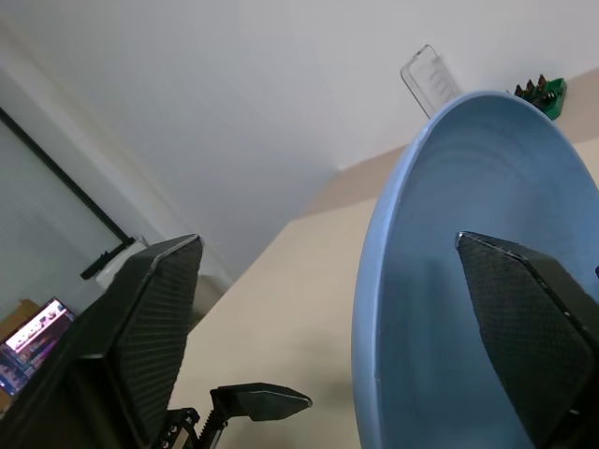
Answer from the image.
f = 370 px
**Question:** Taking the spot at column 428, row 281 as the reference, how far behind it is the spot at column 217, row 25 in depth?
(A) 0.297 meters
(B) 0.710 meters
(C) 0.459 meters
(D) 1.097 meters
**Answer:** B

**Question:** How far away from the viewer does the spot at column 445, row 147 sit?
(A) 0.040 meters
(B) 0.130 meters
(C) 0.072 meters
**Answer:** B

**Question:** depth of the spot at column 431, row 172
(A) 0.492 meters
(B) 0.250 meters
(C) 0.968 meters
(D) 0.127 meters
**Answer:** D

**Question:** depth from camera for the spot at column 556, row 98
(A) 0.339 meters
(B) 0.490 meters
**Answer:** B

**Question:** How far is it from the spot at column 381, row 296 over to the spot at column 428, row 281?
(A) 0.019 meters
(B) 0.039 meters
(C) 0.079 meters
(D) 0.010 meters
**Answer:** B

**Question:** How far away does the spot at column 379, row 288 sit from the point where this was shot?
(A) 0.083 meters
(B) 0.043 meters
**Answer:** A

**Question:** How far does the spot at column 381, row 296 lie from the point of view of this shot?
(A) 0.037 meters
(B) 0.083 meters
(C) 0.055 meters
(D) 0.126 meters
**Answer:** B

